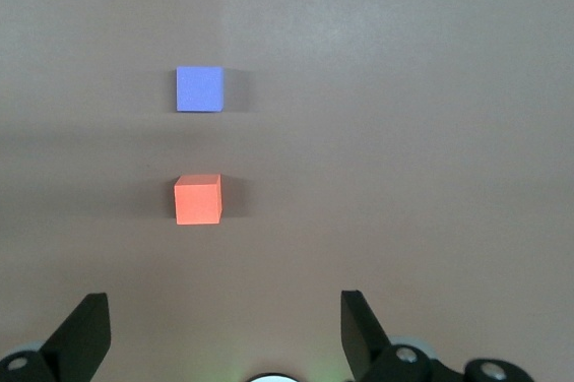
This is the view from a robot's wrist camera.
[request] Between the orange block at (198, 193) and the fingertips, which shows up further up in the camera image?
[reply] In the camera image, the orange block at (198, 193) appears further up.
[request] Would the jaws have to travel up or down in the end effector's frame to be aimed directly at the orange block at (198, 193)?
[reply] Move the gripper down.
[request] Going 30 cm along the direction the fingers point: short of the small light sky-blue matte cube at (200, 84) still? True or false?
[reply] true
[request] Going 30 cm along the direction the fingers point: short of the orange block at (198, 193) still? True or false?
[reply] true
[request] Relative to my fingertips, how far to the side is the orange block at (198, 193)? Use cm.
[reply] My estimate is 6.1 cm to the left.
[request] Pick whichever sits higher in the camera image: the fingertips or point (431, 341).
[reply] The fingertips are higher in the camera image.
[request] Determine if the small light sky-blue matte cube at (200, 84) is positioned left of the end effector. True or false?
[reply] true
